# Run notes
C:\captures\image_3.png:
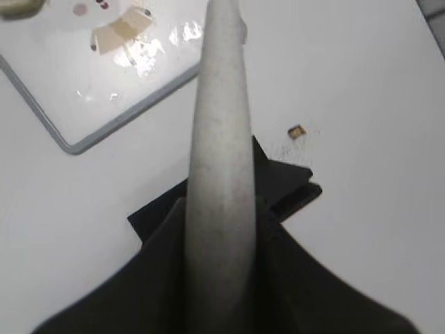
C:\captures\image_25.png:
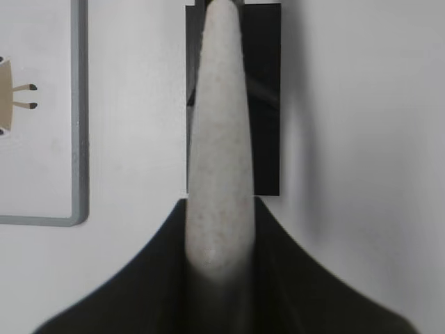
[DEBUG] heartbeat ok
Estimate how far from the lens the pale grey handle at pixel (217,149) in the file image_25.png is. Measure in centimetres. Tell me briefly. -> It's 9.1 centimetres away.
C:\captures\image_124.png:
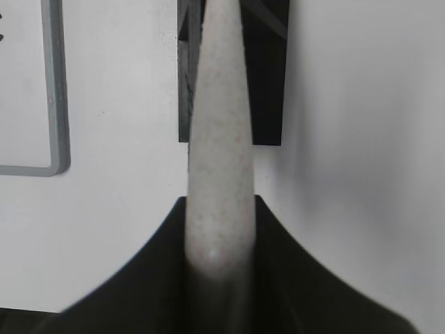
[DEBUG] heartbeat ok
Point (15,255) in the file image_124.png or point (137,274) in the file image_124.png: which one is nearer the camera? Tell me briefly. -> point (137,274) in the file image_124.png
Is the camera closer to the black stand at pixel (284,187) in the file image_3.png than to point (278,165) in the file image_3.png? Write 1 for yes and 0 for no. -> 1
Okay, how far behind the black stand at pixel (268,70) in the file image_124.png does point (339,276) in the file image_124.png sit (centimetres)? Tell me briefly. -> About 4.4 centimetres.
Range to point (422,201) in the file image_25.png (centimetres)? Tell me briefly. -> Estimated at 27.4 centimetres.
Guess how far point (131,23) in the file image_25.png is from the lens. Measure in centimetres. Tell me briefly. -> Estimated at 28.1 centimetres.
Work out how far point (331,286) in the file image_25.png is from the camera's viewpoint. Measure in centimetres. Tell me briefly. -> Its depth is about 6.9 centimetres.
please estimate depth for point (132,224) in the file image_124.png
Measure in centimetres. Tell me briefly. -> Point (132,224) in the file image_124.png sits about 28.0 centimetres away.
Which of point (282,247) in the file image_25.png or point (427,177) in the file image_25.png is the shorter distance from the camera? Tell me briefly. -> The nearer one is point (282,247) in the file image_25.png.
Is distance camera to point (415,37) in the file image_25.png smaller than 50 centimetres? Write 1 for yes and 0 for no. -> 1
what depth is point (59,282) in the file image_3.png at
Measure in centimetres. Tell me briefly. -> Roughly 34.8 centimetres from the viewpoint.
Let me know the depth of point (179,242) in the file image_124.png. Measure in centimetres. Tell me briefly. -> Looks like 8.8 centimetres.
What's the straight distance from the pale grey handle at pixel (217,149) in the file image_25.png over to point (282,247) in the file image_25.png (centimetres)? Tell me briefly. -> Just about 3.0 centimetres.
